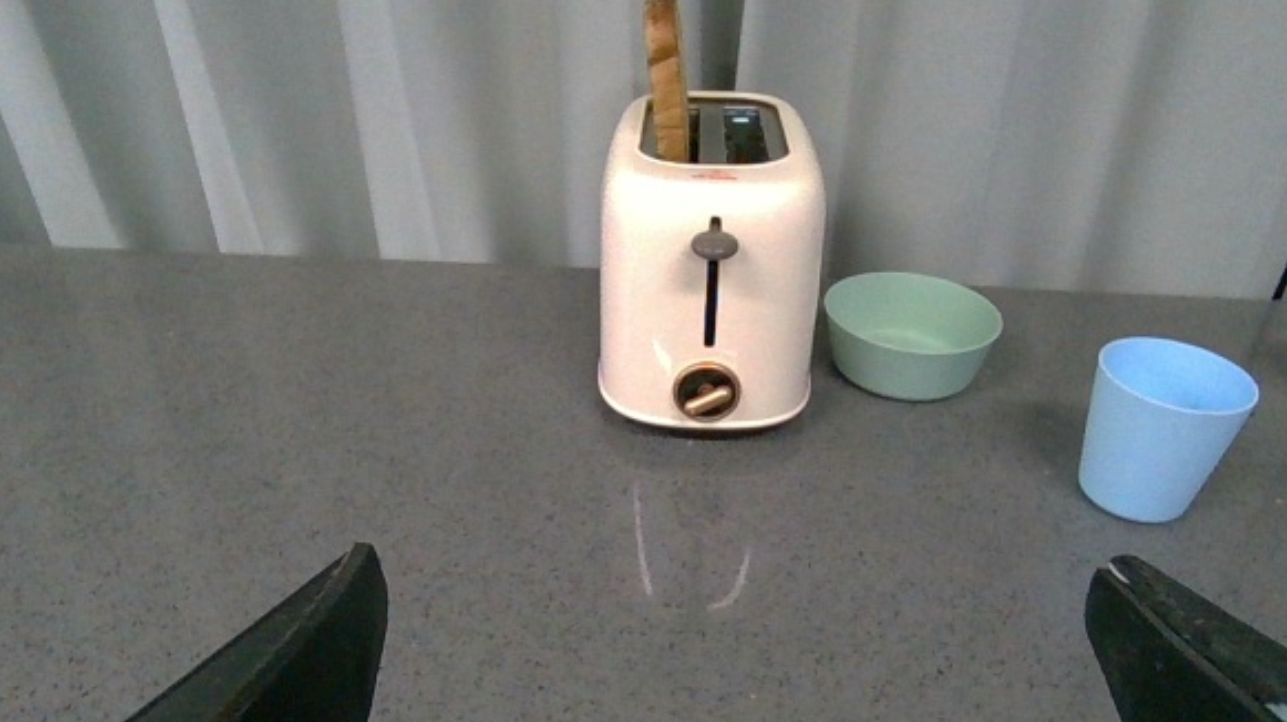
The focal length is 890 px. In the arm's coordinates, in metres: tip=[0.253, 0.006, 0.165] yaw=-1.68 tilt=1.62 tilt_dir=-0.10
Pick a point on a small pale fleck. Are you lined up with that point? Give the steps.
Small pale fleck: pixel (1285, 714)
Going straight down, the gripper lands: below the picture
Offset right in the picture ≈ 0.043 m
Offset up in the picture ≈ -0.027 m, after correcting for the viewing angle (in raw pixels, the point is above the landing spot)
Picture right, in the arm's axes = (cos(yaw), sin(yaw)) = (cos(-1.68), sin(-1.68)) = (-0.109, -0.994)
Picture up, in the arm's axes = (-sin(yaw), cos(yaw)) = (0.994, -0.109)
Move = offset right × picture right + offset up × picture up = 0.043 × (-0.109, -0.994) + (-0.027) × (0.994, -0.109) = (-0.032, -0.040) m
Target = tip + move = (0.253, 0.006) + (-0.032, -0.040) = (0.221, -0.034) m
Length of the move = √((-0.032)² + (-0.040)²) = 0.051 m
Lined up (within 0.02 m)? 0.051 ≥ 0.02, so no
